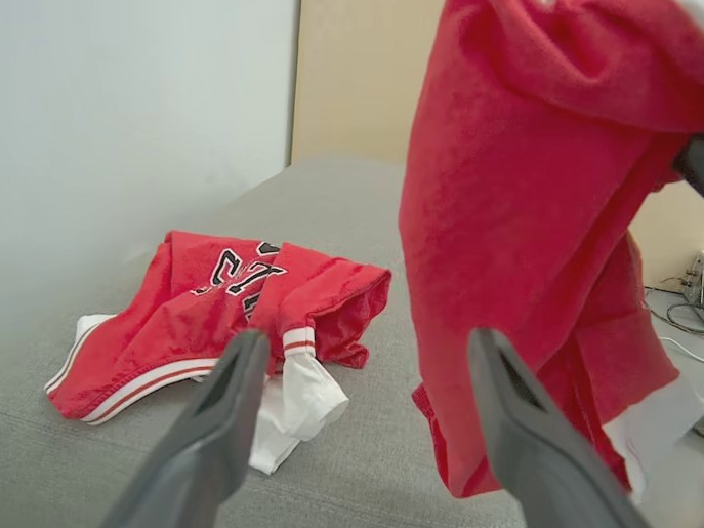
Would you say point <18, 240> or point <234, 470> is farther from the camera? point <18, 240>
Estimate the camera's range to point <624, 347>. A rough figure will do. 19 centimeters
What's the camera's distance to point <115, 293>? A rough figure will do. 53 centimeters
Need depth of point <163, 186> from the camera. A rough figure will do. 105 centimeters
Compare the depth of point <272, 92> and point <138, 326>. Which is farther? point <272, 92>
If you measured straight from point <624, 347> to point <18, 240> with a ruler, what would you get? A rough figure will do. 79 centimeters
